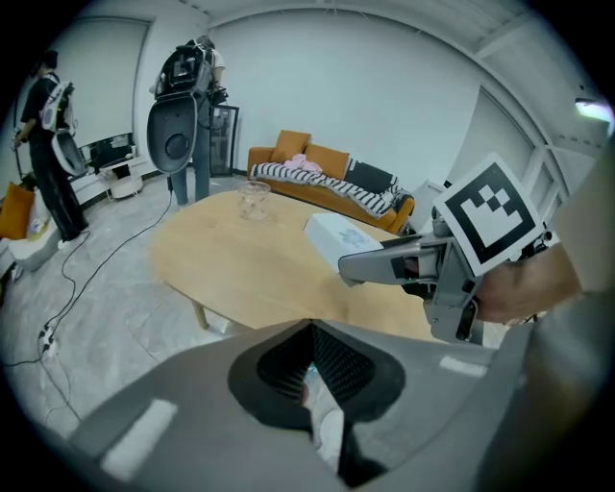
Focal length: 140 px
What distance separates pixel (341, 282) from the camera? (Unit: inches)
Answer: Somewhere near 11.8 in.
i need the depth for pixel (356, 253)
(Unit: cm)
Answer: 17.4 cm.
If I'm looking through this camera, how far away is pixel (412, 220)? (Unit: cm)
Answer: About 163.3 cm.
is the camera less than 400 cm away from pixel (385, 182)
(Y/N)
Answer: Y.
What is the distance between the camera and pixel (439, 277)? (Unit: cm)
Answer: It's about 9.0 cm away.
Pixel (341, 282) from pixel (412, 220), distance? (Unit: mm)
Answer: They're about 1868 mm apart.
